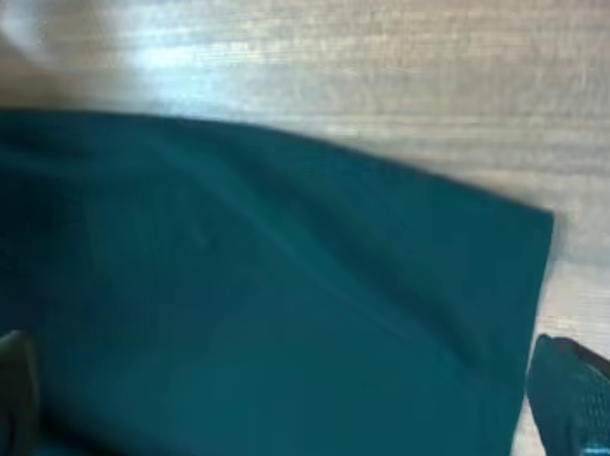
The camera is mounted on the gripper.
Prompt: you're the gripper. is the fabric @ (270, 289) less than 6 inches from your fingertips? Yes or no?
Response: no

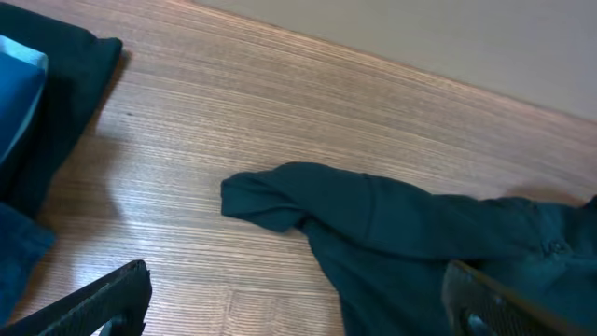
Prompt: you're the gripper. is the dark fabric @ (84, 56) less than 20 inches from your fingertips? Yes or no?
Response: yes

